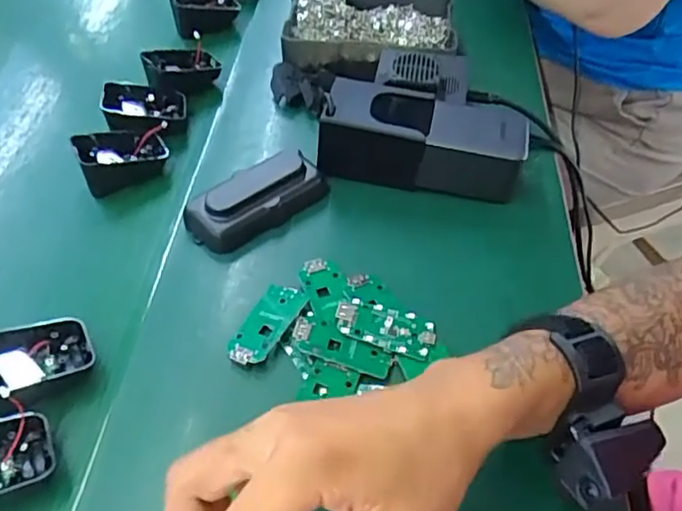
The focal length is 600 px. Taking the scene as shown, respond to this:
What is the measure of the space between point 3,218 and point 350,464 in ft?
1.279

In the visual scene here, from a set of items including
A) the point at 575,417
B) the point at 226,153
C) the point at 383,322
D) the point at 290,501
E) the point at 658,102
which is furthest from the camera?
the point at 658,102

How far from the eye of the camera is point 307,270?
0.419 meters

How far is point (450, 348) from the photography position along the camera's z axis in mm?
385

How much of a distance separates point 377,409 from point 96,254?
295mm

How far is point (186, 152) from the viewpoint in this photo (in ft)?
1.753

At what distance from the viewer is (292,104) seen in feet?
1.774

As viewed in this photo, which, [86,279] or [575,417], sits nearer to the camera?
[575,417]

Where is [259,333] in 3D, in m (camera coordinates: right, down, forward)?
(-0.053, 0.050, 0.389)

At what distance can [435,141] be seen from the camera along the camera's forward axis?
0.443 metres

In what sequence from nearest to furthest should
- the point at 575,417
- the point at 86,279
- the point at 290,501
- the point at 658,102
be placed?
1. the point at 290,501
2. the point at 575,417
3. the point at 86,279
4. the point at 658,102

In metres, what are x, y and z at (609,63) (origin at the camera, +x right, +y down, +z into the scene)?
(0.304, -0.217, 0.681)

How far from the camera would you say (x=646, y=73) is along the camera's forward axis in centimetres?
67.2

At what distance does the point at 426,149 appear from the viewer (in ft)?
1.470

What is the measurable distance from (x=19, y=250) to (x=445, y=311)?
12.82 inches

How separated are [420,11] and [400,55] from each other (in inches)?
5.06

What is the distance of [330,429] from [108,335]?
22.4cm

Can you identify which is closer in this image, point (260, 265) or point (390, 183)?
point (260, 265)

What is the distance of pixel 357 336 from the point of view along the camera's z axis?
0.385m

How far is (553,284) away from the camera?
16.73 inches

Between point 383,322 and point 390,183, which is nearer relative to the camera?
point 383,322

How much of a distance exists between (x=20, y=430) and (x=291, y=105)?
0.337 metres

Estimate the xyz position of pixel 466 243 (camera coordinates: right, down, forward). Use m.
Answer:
(0.093, -0.009, 0.450)
